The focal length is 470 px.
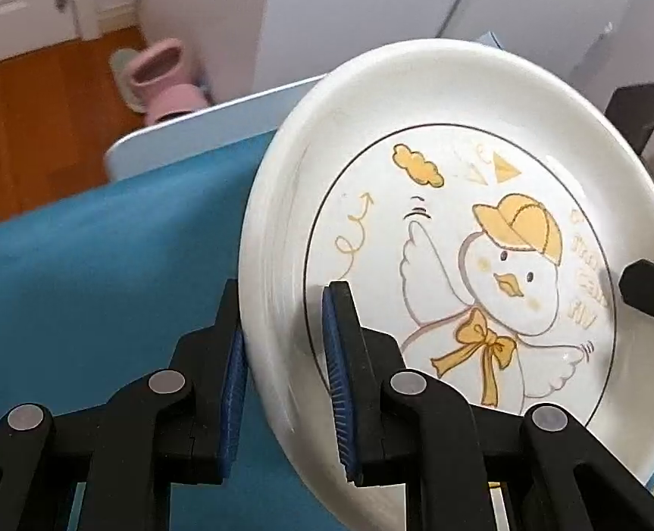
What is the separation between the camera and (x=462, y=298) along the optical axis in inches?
6.92

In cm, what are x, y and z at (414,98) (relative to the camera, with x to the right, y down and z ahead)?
(3.4, -6.1, 16.3)

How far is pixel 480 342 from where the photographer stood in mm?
177

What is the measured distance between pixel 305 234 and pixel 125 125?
3.635 ft

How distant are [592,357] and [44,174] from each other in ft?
3.727

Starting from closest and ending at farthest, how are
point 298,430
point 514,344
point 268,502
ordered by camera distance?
point 298,430 < point 514,344 < point 268,502

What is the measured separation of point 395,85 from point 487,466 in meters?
0.129

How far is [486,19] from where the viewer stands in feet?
1.752

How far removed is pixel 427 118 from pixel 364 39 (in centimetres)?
37.5

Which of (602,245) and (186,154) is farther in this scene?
(186,154)

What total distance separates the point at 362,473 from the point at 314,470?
40 mm

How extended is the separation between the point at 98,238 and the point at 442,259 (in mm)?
209

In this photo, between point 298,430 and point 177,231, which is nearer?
point 298,430

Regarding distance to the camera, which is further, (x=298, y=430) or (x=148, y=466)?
(x=298, y=430)

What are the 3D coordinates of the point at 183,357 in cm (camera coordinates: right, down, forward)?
(-2.9, 2.0, 9.1)

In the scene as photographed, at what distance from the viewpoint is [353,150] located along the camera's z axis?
0.157 metres

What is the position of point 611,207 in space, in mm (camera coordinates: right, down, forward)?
(133, -22, 187)

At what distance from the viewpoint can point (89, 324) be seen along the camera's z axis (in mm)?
255

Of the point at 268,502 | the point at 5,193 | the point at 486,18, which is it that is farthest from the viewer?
the point at 5,193

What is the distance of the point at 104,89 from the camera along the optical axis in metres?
1.090

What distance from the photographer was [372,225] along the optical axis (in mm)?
160

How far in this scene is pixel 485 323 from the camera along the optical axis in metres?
0.180

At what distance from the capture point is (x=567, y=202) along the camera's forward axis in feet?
0.622
